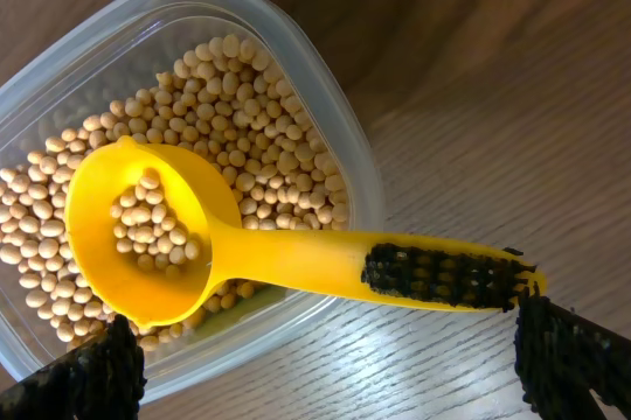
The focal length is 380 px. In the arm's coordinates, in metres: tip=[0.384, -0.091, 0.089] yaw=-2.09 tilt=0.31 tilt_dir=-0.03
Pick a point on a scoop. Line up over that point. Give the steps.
Scoop: pixel (293, 263)
Going straight down, the gripper lands at: (328, 299)
Offset right in the picture ≈ -0.010 m
Offset up in the picture ≈ 0.014 m
Picture right, in the arm's axes = (cos(yaw), sin(yaw)) = (cos(-2.09), sin(-2.09)) = (-0.496, -0.868)
Picture up, in the arm's axes = (-sin(yaw), cos(yaw)) = (0.868, -0.496)
Move = offset right * picture right + offset up * picture up = -0.010 * (-0.496, -0.868) + 0.014 * (0.868, -0.496) = (0.017, 0.002) m
Target = tip + move = (0.384, -0.091) + (0.017, 0.002) = (0.401, -0.089) m
Distance to move = sqrt(0.017^2 + 0.002^2) = 0.017 m
Lined up before moving (within 0.02 m)? 0.017 < 0.02, so yes
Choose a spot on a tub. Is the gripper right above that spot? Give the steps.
Tub: pixel (346, 139)
Going straight down, the gripper lands at: (328, 299)
Offset right in the picture ≈ 0.005 m
Offset up in the picture ≈ 0.052 m
Picture right, in the arm's axes = (cos(yaw), sin(yaw)) = (cos(-2.09), sin(-2.09)) = (-0.496, -0.868)
Picture up, in the arm's axes = (-sin(yaw), cos(yaw)) = (0.868, -0.496)
Move = offset right * picture right + offset up * picture up = 0.005 * (-0.496, -0.868) + 0.052 * (0.868, -0.496) = (0.043, -0.030) m
Target = tip + move = (0.384, -0.091) + (0.043, -0.030) = (0.427, -0.121) m
Distance to move = sqrt(0.043^2 + (-0.030)^2) = 0.052 m
Lined up (within 0.02 m)? 0.052 >= 0.02, so no
